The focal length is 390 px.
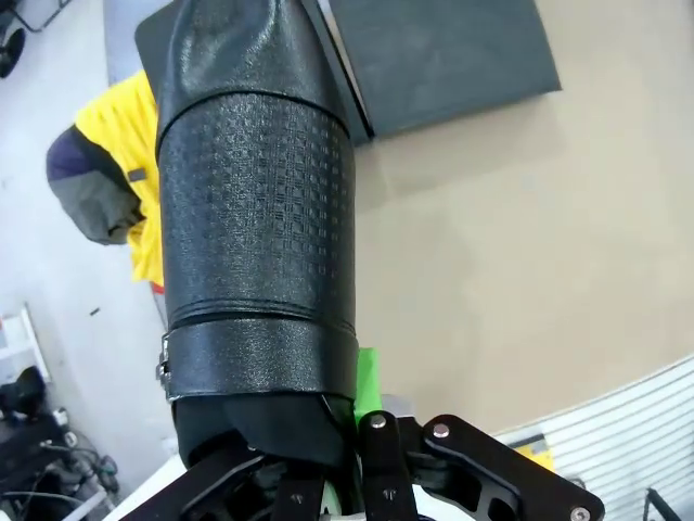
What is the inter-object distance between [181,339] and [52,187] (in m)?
0.928

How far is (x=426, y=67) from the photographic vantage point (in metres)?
0.363

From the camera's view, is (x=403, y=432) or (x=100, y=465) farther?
(x=100, y=465)

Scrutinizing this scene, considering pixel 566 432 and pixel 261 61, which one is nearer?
pixel 261 61

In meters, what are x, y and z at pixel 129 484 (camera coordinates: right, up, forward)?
(-1.293, -1.290, 1.821)

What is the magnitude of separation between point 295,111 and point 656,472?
0.921 metres

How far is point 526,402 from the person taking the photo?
457mm

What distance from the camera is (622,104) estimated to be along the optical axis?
1.268 ft

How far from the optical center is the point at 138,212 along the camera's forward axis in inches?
35.63

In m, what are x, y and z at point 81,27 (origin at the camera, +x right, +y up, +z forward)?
(-1.480, 1.325, 1.528)

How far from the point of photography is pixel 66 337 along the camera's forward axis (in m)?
1.768

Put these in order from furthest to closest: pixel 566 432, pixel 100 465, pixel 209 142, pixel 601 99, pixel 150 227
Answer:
pixel 100 465, pixel 150 227, pixel 566 432, pixel 601 99, pixel 209 142

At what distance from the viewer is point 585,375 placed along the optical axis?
43.8 centimetres

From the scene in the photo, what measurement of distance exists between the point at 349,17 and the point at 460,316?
0.361 meters

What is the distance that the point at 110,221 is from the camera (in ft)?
2.763

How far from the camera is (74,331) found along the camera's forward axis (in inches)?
68.77

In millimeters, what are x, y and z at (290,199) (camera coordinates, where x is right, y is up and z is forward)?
(-16, 19, 108)

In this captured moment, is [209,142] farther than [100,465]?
No

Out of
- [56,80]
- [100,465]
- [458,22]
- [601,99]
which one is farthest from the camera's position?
[100,465]

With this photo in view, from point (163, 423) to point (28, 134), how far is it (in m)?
1.837

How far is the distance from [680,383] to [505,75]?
0.649 meters

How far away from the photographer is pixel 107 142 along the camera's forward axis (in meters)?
0.705

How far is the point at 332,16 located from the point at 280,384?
40.1cm
